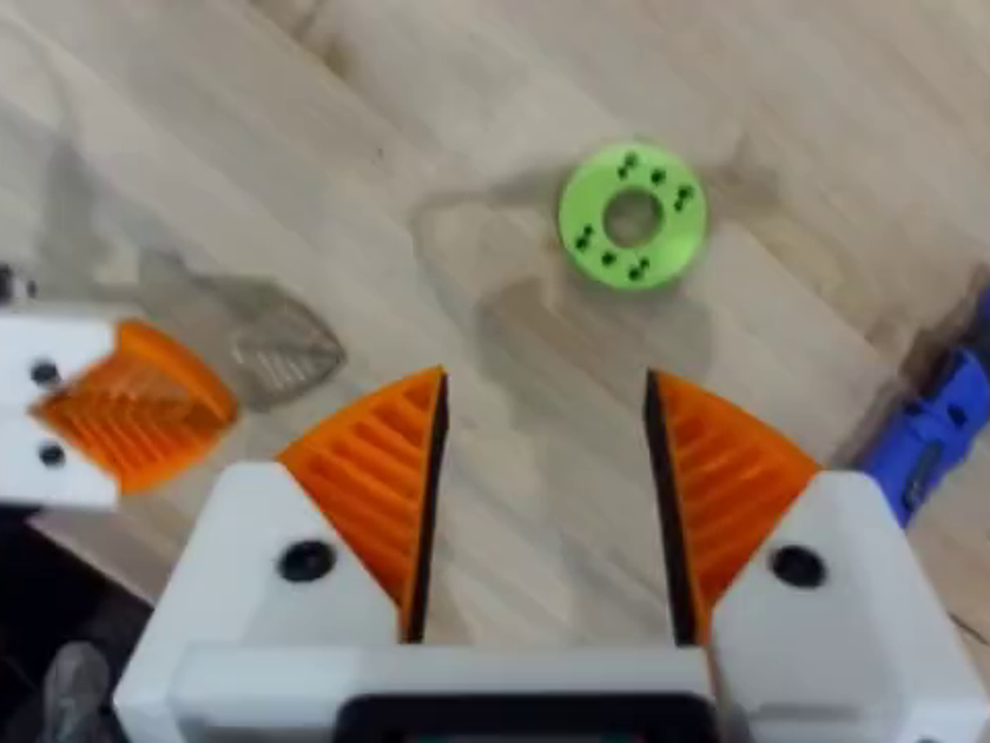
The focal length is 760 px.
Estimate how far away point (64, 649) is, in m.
1.306
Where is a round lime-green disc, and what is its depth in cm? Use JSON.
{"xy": [632, 166], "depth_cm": 45.6}
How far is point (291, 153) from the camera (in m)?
0.459
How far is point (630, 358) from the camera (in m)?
0.493
